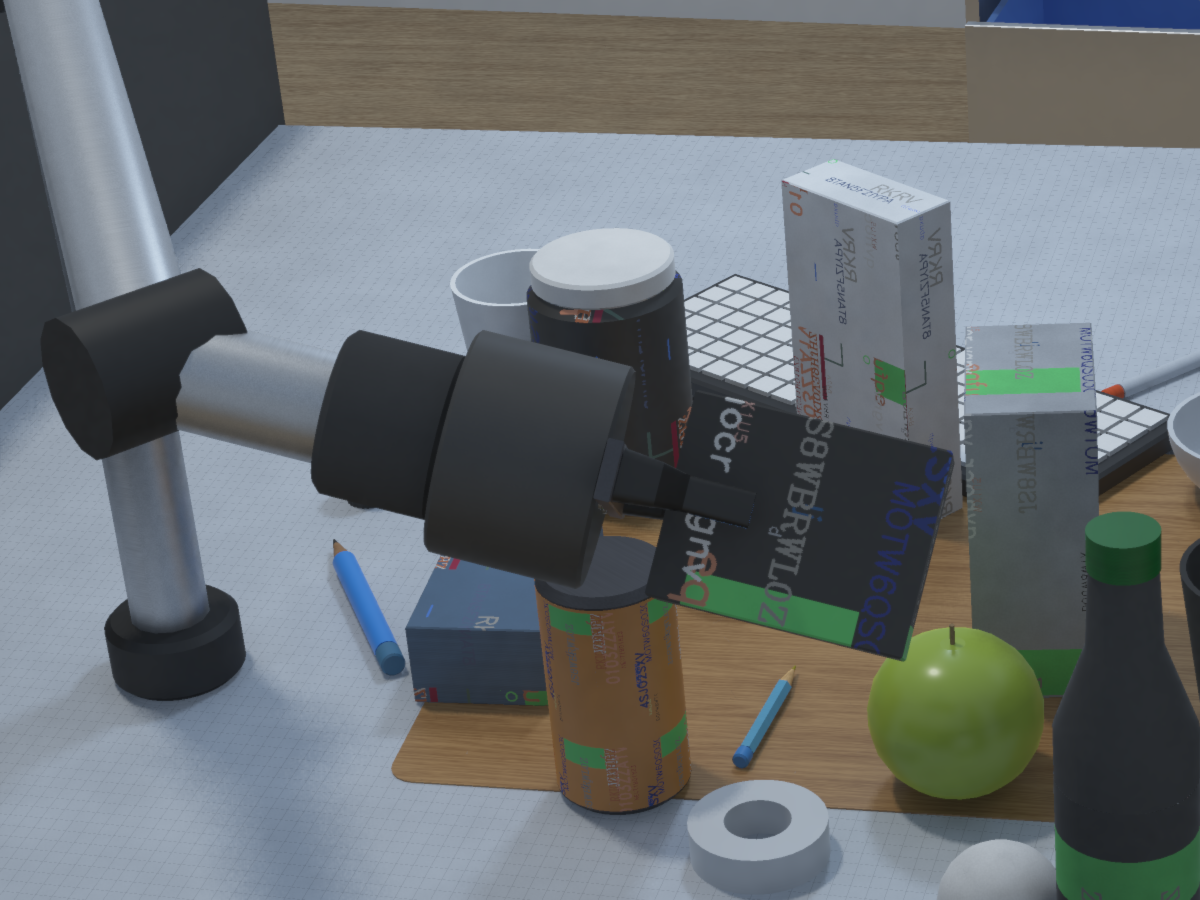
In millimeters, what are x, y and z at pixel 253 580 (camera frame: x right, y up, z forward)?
(-194, -73, 1728)

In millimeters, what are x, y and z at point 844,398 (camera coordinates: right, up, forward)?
(136, 29, 1711)

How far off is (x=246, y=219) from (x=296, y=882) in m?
0.82

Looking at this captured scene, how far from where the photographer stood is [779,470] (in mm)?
1096

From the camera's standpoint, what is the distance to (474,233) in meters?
2.13

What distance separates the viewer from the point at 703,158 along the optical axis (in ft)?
7.28

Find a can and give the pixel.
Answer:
(614, 684)

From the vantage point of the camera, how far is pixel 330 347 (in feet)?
6.53

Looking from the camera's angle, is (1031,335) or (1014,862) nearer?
(1014,862)

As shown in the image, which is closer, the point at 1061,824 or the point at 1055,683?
the point at 1061,824

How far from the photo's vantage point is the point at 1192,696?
1.54 meters

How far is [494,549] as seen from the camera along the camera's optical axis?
3.598 ft

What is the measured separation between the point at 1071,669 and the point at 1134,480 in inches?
9.08

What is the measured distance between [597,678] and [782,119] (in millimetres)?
2567

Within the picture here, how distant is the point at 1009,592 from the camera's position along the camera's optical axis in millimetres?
1520

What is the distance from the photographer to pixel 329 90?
4192mm

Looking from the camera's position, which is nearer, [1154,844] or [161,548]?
[1154,844]

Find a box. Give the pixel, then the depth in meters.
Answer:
[806, 526], 1.093 meters

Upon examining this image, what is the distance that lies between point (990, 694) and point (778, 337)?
509 mm
